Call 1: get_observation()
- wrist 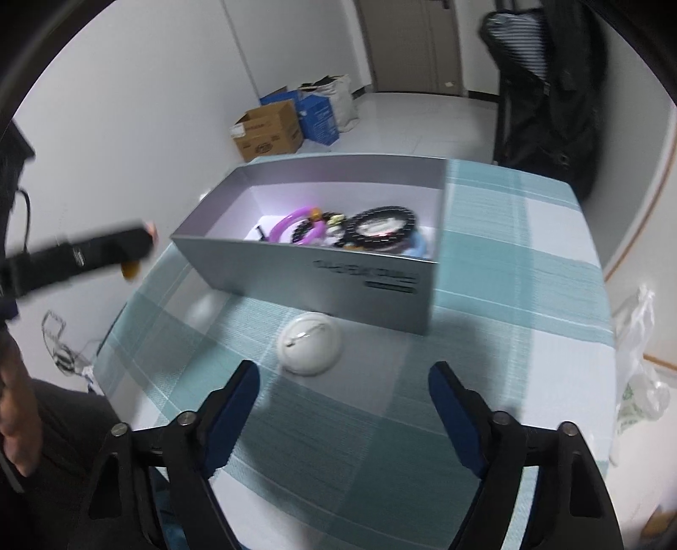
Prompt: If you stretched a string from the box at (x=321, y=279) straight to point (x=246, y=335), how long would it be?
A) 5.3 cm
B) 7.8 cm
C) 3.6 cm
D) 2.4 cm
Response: B)

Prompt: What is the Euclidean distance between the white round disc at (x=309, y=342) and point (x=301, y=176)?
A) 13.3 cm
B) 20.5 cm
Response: A)

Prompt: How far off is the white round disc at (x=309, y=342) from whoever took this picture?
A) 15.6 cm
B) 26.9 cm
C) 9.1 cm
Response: A)

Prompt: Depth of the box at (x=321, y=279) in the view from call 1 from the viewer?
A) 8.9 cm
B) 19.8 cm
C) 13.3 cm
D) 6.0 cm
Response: C)

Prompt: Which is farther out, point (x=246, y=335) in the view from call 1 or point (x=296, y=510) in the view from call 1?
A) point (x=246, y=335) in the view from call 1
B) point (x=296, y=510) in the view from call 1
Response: A)

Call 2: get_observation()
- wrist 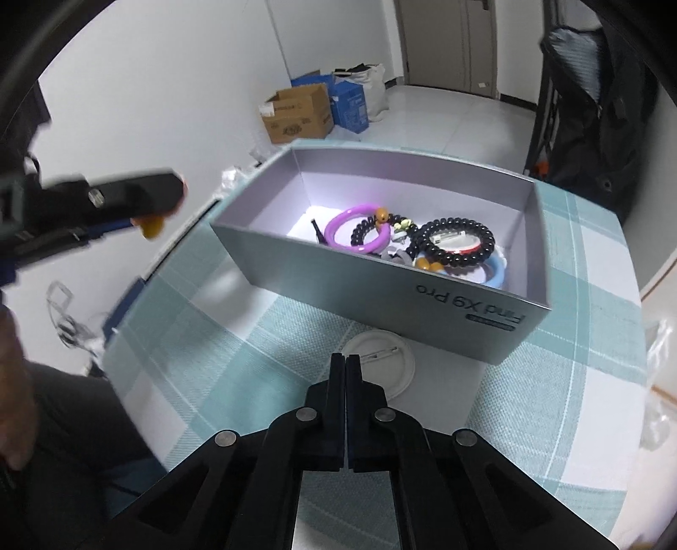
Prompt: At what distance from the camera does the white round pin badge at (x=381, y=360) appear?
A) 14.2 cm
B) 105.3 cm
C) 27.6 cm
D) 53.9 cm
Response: A)

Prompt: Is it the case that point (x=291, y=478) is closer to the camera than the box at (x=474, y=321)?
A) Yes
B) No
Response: A)

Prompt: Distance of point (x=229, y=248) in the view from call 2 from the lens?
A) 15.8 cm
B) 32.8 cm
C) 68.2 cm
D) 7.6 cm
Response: A)

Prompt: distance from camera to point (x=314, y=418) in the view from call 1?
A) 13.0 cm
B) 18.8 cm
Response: A)

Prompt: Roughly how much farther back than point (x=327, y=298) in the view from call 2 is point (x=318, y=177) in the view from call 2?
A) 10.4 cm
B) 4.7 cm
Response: B)

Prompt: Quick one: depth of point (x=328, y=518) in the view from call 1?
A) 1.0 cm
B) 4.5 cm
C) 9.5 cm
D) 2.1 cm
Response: C)

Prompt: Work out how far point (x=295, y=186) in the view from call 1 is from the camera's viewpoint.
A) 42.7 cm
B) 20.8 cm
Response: B)

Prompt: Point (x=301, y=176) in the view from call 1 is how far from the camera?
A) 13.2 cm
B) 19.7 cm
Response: B)

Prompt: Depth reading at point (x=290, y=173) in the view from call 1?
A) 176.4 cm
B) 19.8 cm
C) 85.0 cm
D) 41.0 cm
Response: B)

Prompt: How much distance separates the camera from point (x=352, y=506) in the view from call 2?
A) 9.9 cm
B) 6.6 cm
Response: A)

